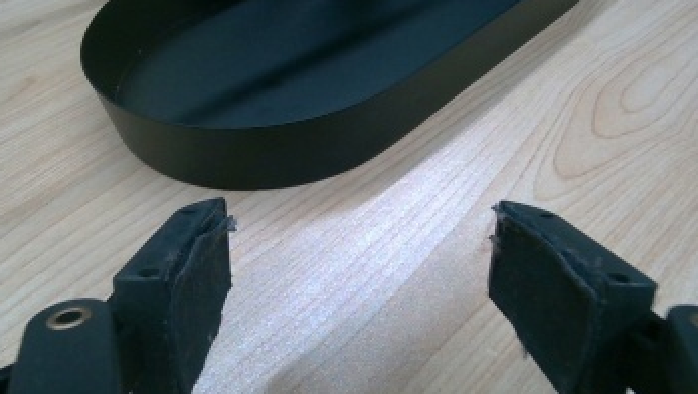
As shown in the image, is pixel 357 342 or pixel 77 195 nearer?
pixel 357 342

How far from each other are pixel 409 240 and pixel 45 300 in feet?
0.397

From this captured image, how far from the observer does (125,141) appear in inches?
6.79

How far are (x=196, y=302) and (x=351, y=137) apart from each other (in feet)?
0.309

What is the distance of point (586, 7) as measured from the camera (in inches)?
9.49

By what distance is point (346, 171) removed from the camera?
0.554 ft

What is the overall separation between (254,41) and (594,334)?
20.7cm

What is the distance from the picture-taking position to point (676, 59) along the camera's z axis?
0.685 feet

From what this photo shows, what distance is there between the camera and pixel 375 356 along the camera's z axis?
0.123 m

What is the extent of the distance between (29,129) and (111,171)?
0.056 metres

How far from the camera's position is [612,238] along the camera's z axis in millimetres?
148

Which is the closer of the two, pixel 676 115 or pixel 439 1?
pixel 676 115

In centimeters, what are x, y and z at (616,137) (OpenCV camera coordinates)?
(10.4, -2.3, 17.8)

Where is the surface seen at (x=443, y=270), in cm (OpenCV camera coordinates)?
(3.0, 2.4, 14.1)

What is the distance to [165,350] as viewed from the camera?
2.67 inches

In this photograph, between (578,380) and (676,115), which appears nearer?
(578,380)

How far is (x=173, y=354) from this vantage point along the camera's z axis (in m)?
0.068
